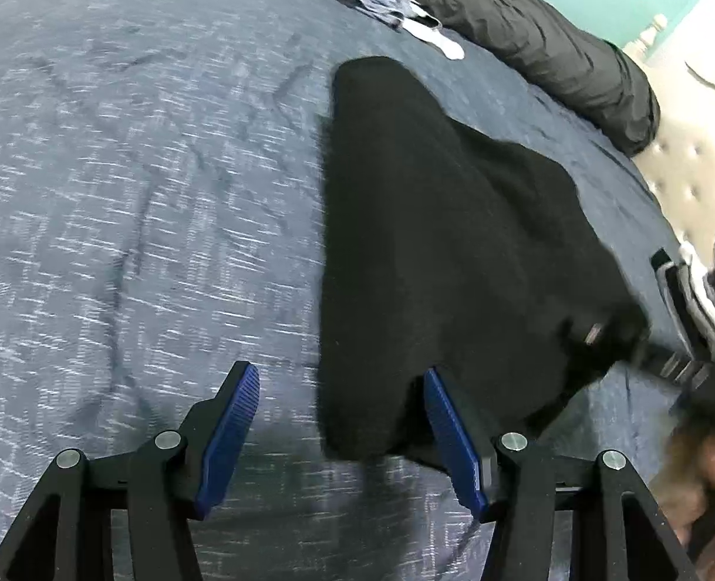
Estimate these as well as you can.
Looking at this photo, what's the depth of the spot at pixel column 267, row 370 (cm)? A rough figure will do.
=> 16 cm
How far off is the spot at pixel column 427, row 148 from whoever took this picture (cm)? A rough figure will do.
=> 17 cm
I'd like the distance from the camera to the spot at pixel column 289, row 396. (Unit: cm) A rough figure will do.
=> 16 cm
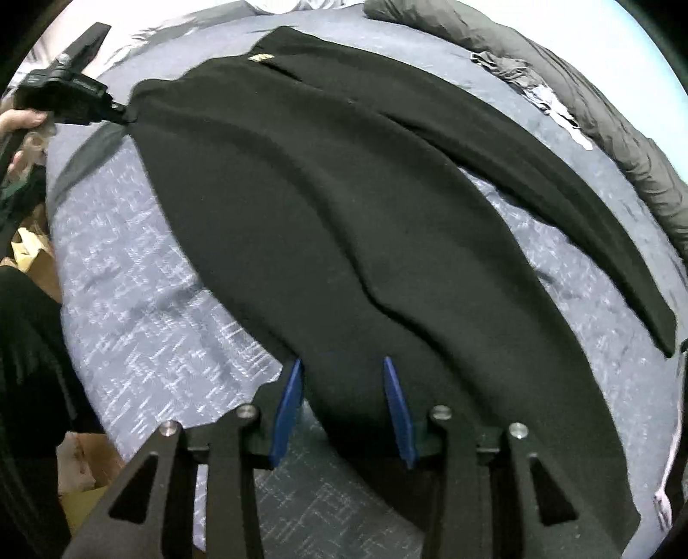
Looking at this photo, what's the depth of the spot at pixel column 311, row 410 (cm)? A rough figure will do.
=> 12 cm
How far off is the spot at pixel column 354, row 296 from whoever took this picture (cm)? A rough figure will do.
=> 14 cm
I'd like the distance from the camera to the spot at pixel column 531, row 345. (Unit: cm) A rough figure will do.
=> 14 cm
